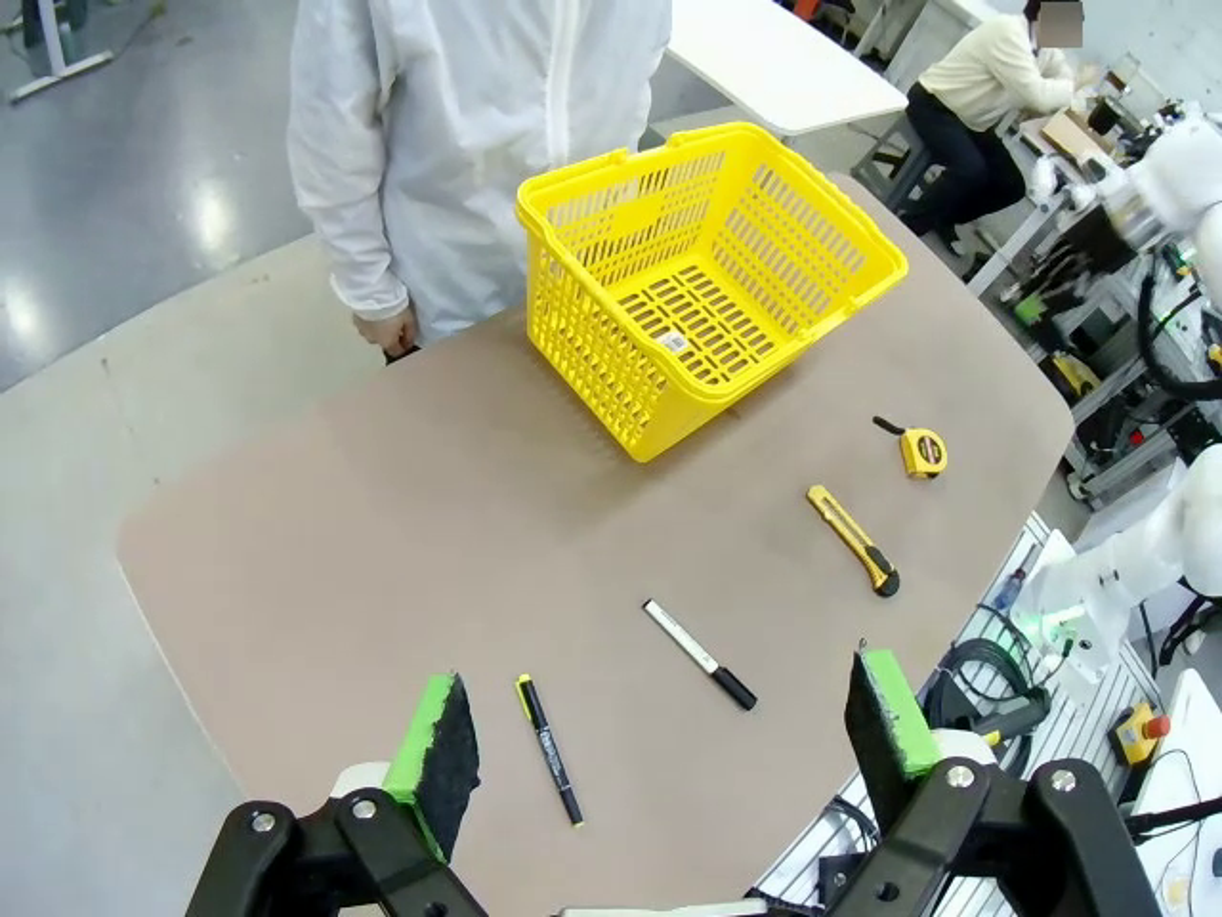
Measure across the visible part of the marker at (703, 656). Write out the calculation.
Physical size ≈ 13.7 cm
Edge pixels: (647, 601), (753, 706)
Size in the image = √((753 - 647)² + (706 - 601)²) = 149 px
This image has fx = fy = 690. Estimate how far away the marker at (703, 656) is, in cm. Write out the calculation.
Distance = focal length × physical size / size in the image = 690 × 13.7 / 149 = 63.4 cm
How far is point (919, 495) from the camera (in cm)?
77.1
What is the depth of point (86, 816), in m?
1.015
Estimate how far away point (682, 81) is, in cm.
268.8
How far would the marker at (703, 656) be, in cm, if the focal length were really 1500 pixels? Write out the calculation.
Distance = focal length × physical size / size in the image = 1500 × 13.7 / 149 = 137.9 cm
